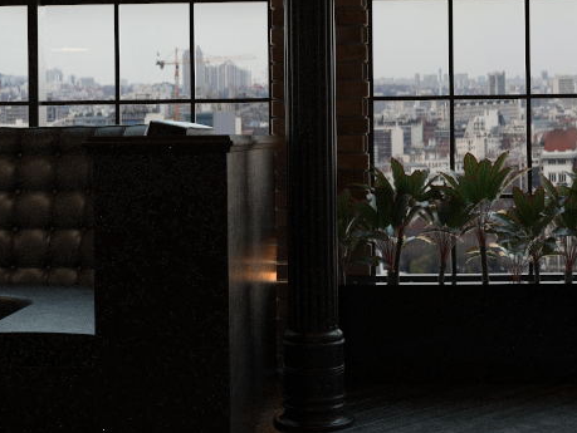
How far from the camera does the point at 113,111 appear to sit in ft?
18.9

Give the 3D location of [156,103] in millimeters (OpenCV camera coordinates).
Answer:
(-678, -583, 5724)

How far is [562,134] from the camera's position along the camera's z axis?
18.4 ft

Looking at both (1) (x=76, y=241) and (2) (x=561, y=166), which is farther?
(2) (x=561, y=166)

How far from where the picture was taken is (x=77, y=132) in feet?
17.0

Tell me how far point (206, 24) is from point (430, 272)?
1714 mm

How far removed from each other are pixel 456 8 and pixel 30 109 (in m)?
2.23

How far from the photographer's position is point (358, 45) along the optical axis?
5444mm

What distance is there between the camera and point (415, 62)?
5631 mm

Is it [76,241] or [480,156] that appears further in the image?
[480,156]

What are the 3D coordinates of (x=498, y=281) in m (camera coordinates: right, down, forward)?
(1.02, 0.31, 5.42)

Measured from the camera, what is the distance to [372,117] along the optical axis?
18.3 feet

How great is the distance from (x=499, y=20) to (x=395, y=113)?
0.71 metres

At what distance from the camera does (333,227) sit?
4.43 metres

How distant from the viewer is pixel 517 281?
5.35 metres

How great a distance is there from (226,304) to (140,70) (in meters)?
2.46

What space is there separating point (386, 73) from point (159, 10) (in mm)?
1215

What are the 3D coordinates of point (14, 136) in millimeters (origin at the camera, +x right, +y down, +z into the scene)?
(-1277, -378, 5228)

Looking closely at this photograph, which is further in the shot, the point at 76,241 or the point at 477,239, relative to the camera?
the point at 477,239

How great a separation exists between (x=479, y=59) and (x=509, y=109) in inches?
11.7

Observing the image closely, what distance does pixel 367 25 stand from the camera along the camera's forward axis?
18.2 feet
